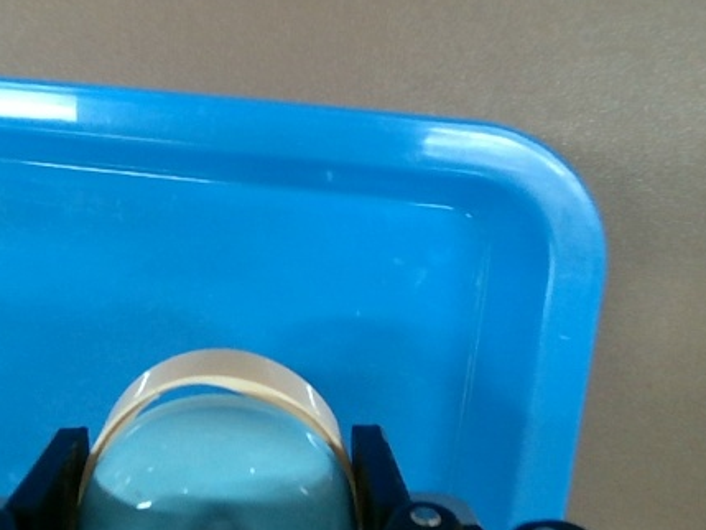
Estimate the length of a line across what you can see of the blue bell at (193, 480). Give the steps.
Physical size ≈ 5.7 cm
Edge pixels: (83, 480), (354, 480)
Apparent size = 354 - 83 = 271 px
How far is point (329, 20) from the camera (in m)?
0.192
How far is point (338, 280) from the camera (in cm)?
19.9
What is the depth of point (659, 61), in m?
0.183
